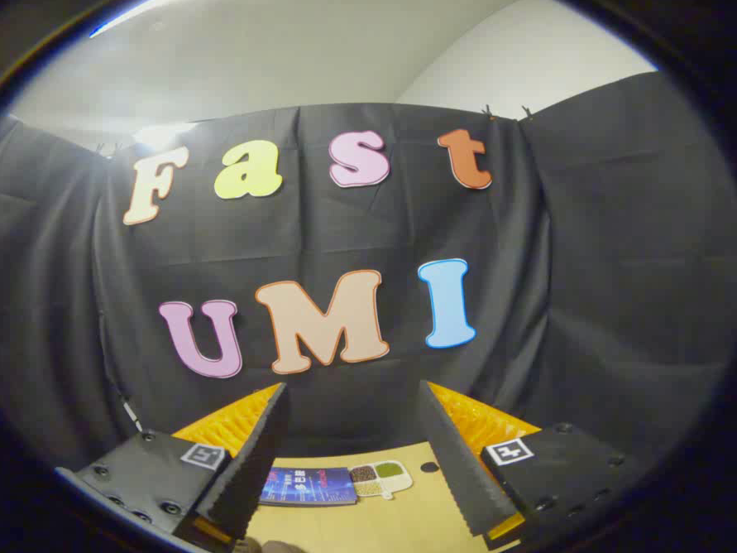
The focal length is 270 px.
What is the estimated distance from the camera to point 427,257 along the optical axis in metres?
0.876

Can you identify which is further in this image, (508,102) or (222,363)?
(508,102)

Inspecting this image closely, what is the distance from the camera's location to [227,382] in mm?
745

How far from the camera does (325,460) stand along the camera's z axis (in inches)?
23.23

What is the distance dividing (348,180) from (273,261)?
0.384 m

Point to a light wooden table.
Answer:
[403, 525]

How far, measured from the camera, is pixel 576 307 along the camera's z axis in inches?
32.08

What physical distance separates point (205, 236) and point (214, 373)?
1.689 ft

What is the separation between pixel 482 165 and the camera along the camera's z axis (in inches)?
37.92

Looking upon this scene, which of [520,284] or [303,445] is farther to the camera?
[520,284]

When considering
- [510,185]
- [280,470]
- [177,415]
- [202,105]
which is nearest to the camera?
[280,470]

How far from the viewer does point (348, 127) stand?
2.795 ft

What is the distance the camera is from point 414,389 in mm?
827

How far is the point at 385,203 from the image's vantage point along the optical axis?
2.811ft

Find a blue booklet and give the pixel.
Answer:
(309, 486)

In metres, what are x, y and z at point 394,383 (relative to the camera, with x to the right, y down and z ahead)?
(0.085, 0.398, 0.817)

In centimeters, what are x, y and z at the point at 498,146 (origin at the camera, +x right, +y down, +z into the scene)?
(56.5, -64.2, 95.3)

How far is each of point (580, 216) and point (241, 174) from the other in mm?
1225

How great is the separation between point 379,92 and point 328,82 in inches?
25.38
